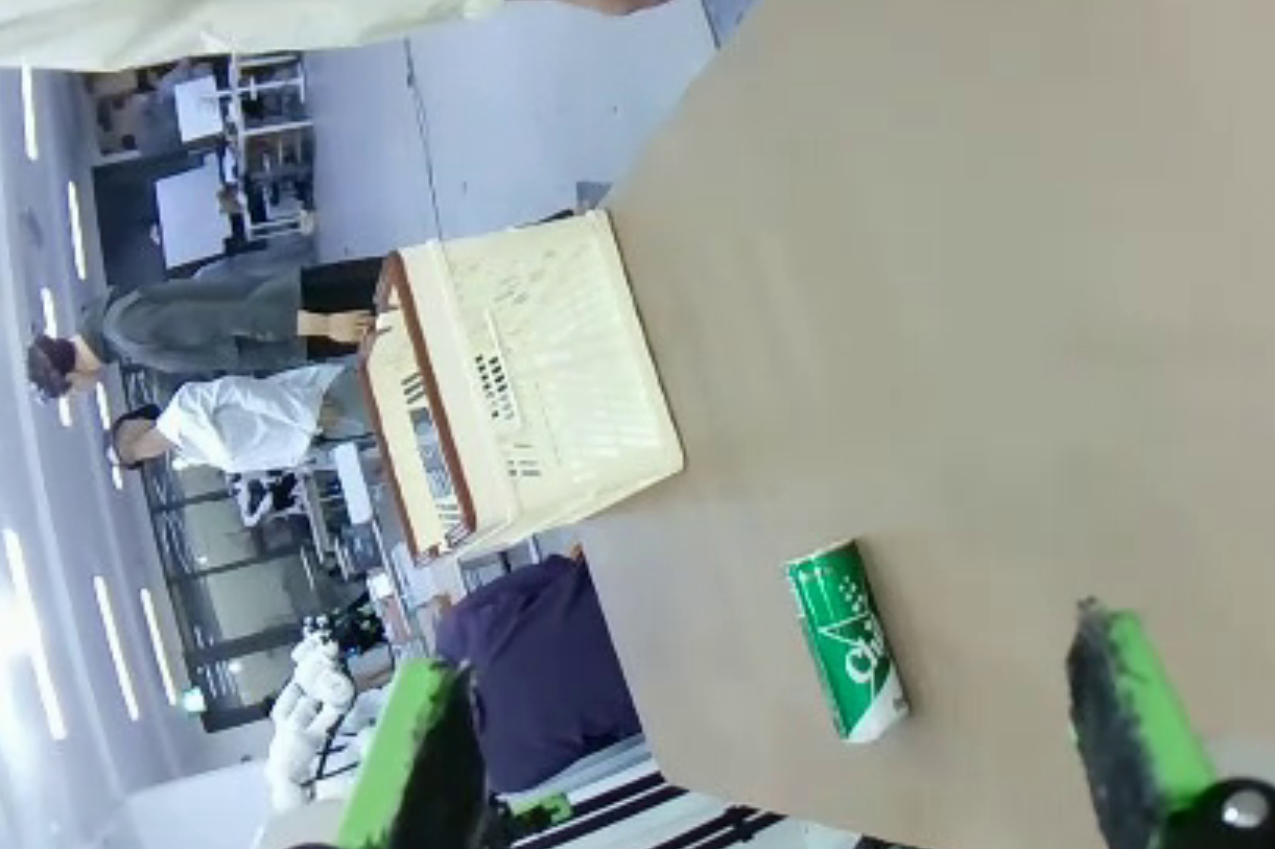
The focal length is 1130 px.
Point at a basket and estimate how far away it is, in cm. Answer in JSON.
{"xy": [521, 317], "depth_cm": 97.3}
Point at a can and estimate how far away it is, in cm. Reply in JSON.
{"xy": [828, 581], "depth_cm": 75.0}
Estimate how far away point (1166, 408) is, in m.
0.506
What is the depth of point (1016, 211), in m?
0.564
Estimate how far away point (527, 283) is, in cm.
98.3
